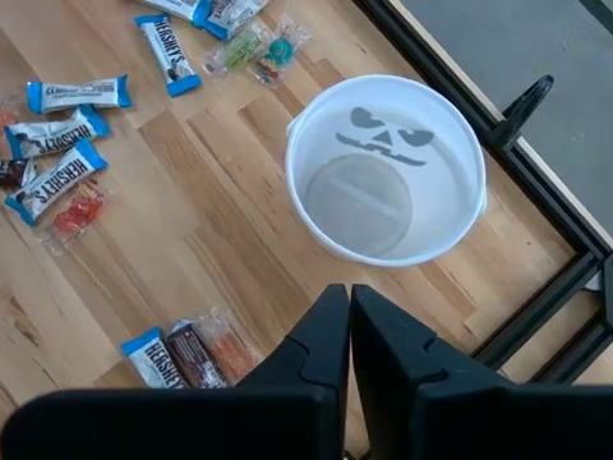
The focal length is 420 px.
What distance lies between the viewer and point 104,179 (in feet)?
1.32

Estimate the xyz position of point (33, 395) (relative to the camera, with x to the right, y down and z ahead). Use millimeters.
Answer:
(-236, 143, 361)

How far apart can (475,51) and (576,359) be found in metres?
1.36

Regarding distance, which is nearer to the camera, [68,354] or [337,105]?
[337,105]

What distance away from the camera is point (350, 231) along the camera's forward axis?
1.341 ft

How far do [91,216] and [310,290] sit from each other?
0.22 meters

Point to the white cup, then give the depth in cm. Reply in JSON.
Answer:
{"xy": [385, 166], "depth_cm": 42.0}

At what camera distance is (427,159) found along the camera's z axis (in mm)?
370

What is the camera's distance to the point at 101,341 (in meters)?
0.37

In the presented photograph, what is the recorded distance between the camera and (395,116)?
1.161 feet

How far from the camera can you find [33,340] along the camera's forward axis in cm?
37.0

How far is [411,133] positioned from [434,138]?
23 millimetres

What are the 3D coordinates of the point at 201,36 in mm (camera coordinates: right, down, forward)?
(-111, -205, 440)

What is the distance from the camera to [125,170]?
0.41 meters

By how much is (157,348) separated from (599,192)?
1533 mm

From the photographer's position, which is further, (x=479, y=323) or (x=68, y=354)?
(x=479, y=323)

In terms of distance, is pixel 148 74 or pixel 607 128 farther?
pixel 607 128

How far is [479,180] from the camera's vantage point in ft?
1.00
